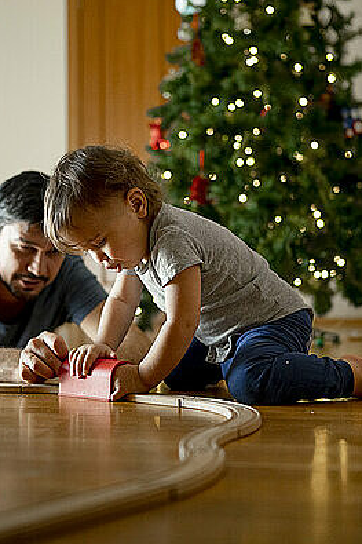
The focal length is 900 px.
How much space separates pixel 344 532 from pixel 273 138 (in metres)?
2.62

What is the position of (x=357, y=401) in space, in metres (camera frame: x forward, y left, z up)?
(1.67, -0.32, -0.24)

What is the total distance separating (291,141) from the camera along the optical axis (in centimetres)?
324

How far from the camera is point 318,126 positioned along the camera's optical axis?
3352 millimetres

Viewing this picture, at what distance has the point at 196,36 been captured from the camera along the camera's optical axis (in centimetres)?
342

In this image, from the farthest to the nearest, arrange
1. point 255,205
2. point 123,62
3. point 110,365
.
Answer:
1. point 123,62
2. point 255,205
3. point 110,365

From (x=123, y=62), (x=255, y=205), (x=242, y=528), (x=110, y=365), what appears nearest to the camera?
(x=242, y=528)

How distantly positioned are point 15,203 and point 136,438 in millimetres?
831

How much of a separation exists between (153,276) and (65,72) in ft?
12.8

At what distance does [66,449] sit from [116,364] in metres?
0.48

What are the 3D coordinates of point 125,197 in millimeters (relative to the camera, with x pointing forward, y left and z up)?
(1596, 98, 132)

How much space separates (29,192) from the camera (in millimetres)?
1895

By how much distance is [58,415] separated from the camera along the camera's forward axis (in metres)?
1.45

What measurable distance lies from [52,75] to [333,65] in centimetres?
240

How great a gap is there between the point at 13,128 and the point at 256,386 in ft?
13.5

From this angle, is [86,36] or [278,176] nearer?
[278,176]

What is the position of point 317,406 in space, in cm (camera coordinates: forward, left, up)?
(158, -24, -24)

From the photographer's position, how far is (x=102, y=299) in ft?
7.02

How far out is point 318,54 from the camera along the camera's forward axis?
11.1 feet

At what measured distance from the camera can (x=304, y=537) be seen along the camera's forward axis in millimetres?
740

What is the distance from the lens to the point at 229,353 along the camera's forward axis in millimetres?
1787

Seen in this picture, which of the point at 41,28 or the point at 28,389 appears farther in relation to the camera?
the point at 41,28

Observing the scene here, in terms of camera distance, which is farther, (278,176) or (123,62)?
(123,62)
